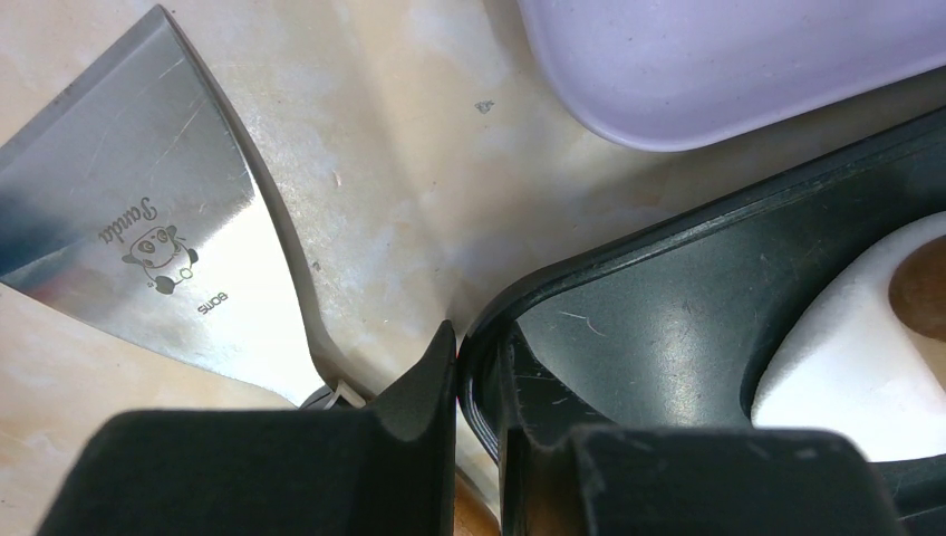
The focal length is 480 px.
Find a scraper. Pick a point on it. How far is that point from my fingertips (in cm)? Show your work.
Where the fingertips would meet: pixel (481, 330), depth ≈ 14.9 cm
Scraper: pixel (148, 240), depth ≈ 12.7 cm
Ahead = object depth - fingertip depth = 12.7 - 14.9 = -2.2 cm
Right of the fingertips ≈ -8.8 cm
Down from the fingertips ≈ -2.7 cm
Total distance = √(ahead² + right² + down²) = √((-2.2)² + (-8.8)² + (-2.7)²) = 9.5 cm
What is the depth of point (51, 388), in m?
0.151
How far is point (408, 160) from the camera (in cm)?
12.3
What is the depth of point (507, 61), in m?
0.112
